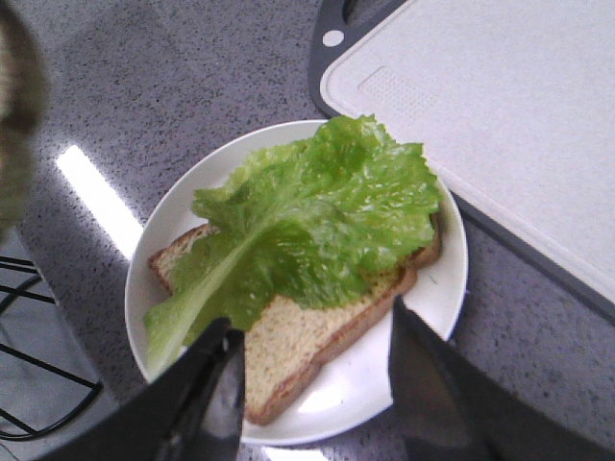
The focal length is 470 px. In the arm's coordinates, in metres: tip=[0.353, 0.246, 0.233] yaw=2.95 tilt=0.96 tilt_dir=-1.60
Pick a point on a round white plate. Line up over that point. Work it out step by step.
Round white plate: pixel (349, 393)
Going straight down, the gripper lands at: (380, 433)
Error right in the image ≈ -0.012 m
Error up in the image ≈ 0.017 m
Image right, in the arm's axes = (cos(yaw), sin(yaw)) = (cos(2.95), sin(2.95)) = (-0.982, 0.190)
Image up, in the arm's axes = (-sin(yaw), cos(yaw)) = (-0.190, -0.982)
Move = error right × image right + error up × image up = -0.012 × (-0.982, 0.190) + 0.017 × (-0.190, -0.982) = (0.009, -0.019) m
New position = tip + move = (0.353, 0.246) + (0.009, -0.019) = (0.362, 0.227) m
Length of the move = √(0.009² + (-0.019)²) = 0.021 m
Already lined up (within 0.02 m)? 0.021 ≥ 0.02, so no
